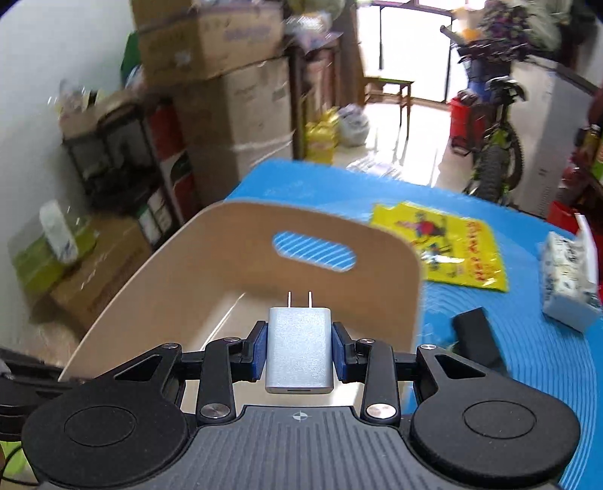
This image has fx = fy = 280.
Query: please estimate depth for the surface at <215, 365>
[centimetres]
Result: around 7.9 cm
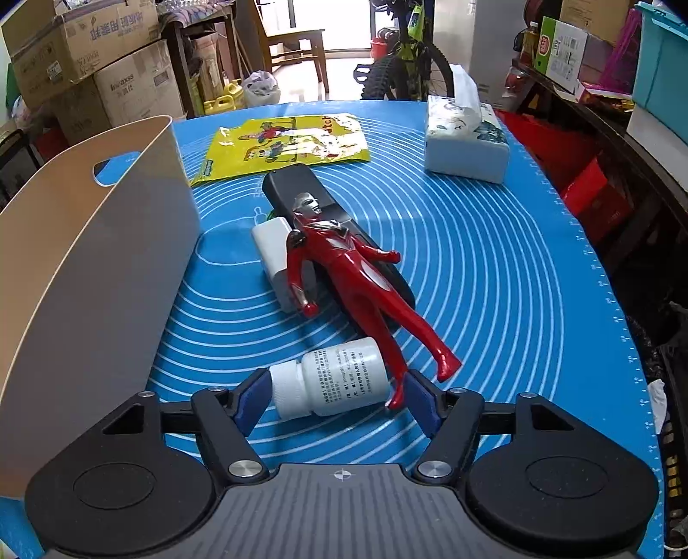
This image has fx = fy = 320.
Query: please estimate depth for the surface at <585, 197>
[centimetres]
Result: around 60.9 cm
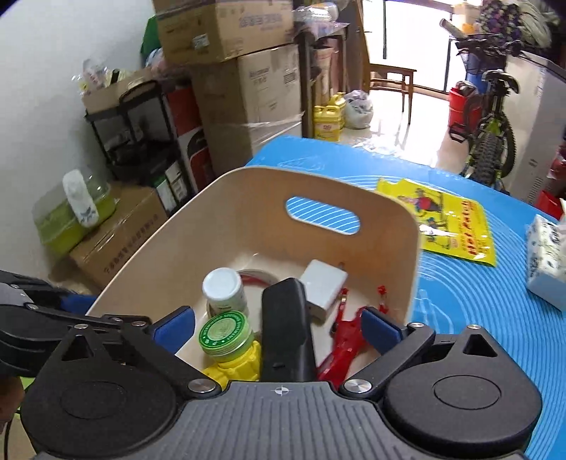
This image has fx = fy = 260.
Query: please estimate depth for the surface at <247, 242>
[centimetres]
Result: around 33.0 cm
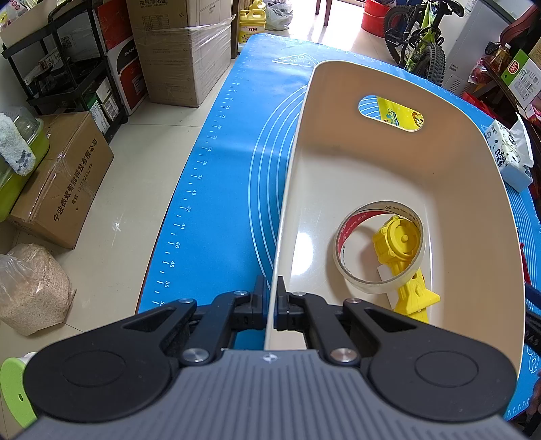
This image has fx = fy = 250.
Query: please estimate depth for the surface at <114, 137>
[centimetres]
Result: around 85.0 cm
